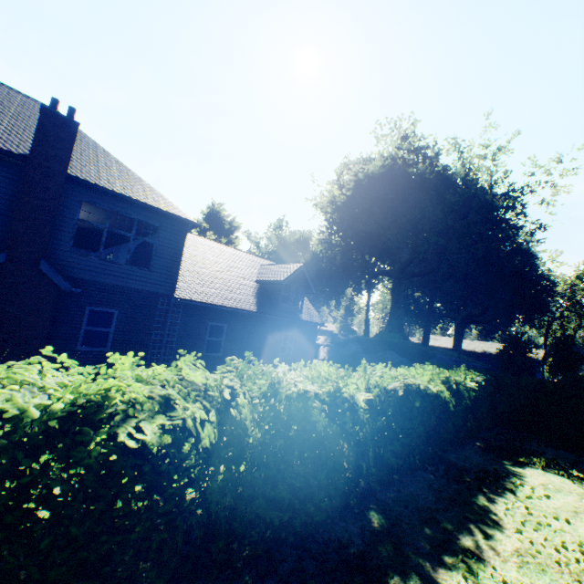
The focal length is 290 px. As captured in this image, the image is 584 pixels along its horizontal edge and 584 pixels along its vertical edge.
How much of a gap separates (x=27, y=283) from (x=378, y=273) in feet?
148

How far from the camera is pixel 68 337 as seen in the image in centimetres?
1034

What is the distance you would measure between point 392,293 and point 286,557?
44891mm

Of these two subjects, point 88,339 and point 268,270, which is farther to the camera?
point 268,270

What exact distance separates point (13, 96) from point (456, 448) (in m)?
21.8

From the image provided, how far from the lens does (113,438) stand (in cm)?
288

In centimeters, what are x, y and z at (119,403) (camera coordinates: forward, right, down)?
(295, -174, 113)

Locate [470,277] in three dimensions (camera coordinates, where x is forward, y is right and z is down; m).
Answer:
(42.94, 26.23, -2.08)

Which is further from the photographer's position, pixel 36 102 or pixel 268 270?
pixel 268 270

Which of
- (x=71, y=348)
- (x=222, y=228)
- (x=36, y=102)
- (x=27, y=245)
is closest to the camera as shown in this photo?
(x=27, y=245)

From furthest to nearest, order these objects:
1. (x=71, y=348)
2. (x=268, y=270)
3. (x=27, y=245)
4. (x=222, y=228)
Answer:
(x=222, y=228), (x=268, y=270), (x=71, y=348), (x=27, y=245)

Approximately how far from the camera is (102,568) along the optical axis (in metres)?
2.56

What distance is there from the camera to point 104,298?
36.3 ft

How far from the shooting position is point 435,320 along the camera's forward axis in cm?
5291

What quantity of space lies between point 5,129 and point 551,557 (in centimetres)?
1792

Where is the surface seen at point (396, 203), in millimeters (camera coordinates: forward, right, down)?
(33031, 11819, -10064)

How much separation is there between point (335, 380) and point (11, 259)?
10.3 meters

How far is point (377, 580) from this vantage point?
149 inches

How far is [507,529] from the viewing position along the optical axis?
544 cm

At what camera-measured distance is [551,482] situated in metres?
7.95

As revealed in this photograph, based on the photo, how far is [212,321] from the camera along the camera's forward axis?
46.9 feet

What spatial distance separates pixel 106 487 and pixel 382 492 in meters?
5.48

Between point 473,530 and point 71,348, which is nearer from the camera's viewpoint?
point 473,530
